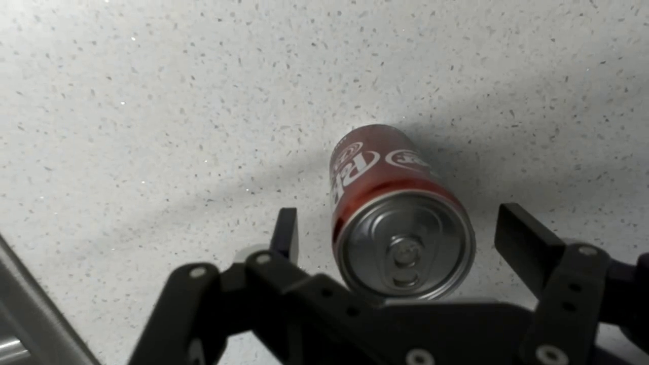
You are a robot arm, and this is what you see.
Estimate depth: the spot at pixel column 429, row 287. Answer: 15.1 centimetres
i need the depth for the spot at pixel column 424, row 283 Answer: 15.0 centimetres
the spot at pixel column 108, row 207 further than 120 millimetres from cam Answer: Yes
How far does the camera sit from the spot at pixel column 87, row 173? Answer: 24.0 centimetres
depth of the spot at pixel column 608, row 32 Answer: 21.3 centimetres
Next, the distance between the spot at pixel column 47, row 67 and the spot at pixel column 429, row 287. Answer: 24.1 centimetres
